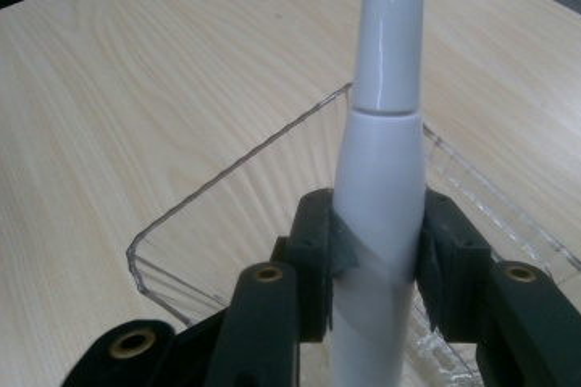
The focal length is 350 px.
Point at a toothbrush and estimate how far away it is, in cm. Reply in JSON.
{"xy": [380, 189], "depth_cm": 8.3}
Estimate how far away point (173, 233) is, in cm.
21.7
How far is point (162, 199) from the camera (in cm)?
22.9
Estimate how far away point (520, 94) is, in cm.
26.2
